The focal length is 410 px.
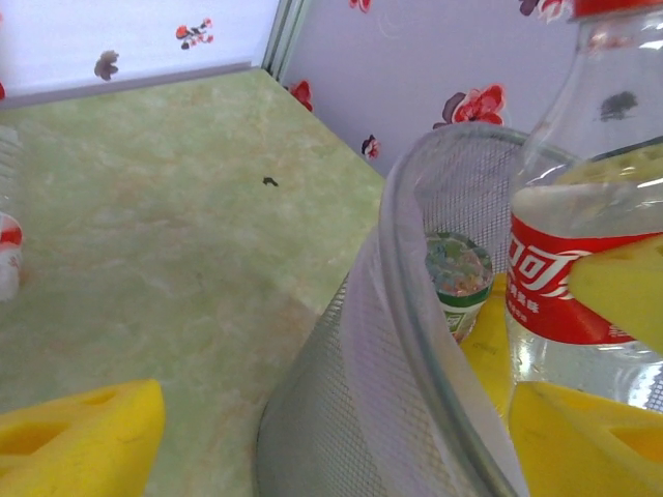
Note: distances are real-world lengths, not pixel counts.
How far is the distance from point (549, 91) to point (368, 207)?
0.285 metres

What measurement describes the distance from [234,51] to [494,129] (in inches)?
22.71

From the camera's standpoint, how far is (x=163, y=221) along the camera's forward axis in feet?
1.467

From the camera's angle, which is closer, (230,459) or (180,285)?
(230,459)

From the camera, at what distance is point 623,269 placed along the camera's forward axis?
0.131m

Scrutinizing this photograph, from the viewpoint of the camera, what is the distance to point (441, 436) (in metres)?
0.111

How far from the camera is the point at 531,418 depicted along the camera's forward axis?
8.2 cm

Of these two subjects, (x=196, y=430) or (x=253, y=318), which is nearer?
(x=196, y=430)

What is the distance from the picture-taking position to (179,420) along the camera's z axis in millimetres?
336

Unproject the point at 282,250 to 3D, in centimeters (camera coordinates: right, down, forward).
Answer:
(-5.9, 0.2, 49.0)

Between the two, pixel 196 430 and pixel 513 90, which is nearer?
pixel 196 430

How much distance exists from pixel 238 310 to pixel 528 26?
1.653 ft

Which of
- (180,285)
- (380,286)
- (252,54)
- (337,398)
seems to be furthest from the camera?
(252,54)

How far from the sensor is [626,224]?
0.136 meters

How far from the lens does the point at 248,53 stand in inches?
28.00

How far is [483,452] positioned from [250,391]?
0.303 metres

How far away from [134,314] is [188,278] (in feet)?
0.209

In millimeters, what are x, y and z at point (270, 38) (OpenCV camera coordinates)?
(-109, -376, 726)

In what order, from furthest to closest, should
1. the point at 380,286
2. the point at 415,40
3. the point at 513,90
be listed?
the point at 415,40 > the point at 513,90 > the point at 380,286

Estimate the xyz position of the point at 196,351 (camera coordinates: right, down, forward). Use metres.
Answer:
(-0.125, 0.096, 0.376)

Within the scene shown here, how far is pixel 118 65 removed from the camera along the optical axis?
544mm

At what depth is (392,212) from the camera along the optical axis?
150mm

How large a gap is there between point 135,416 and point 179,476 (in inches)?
11.09
